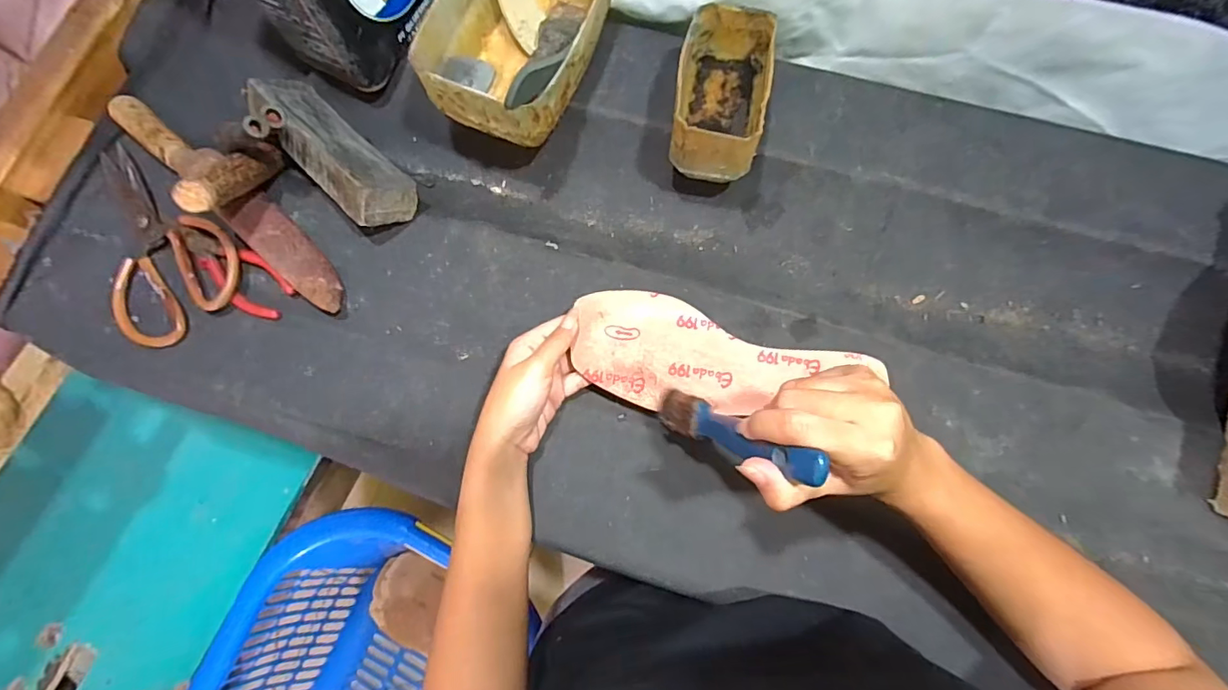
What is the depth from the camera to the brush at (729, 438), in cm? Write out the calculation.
Edges: (661, 403), (828, 475)
Actual size parallel to the image plane: about 10.7 cm
Apparent size = sqrt((828 - 661)^2 + (475 - 403)^2) = 182 px
Focal length: about 520 px
Distance = focal length * actual size / apparent size = 520 * 10.7 / 182 = 30.6 cm
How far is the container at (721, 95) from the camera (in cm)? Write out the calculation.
Edges: (738, 6), (709, 182)
Actual size parallel to the image plane: about 14.9 cm
Apparent size = sqrt((738 - 709)^2 + (182 - 6)^2) = 178 px
Distance = focal length * actual size / apparent size = 520 * 14.9 / 178 = 43.5 cm
